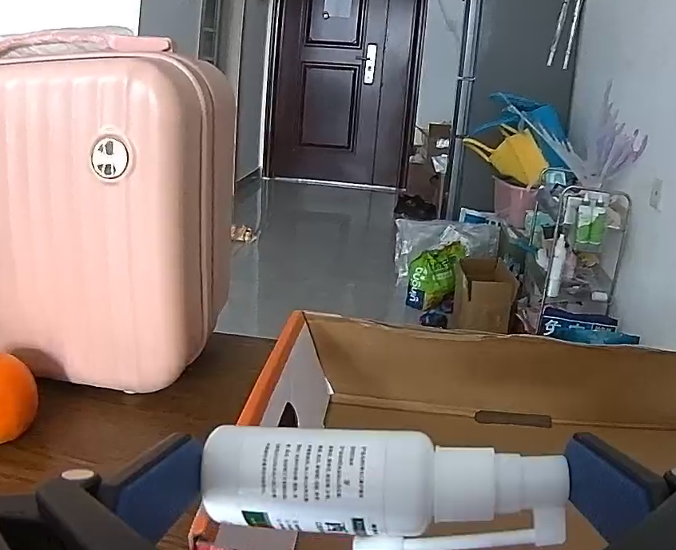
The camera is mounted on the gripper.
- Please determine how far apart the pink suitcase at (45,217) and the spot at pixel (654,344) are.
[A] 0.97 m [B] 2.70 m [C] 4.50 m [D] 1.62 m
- D
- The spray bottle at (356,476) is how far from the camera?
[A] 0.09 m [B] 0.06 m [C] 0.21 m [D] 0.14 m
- D
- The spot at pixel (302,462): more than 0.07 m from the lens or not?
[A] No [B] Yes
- B
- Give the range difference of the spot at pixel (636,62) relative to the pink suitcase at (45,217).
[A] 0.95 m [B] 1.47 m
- B
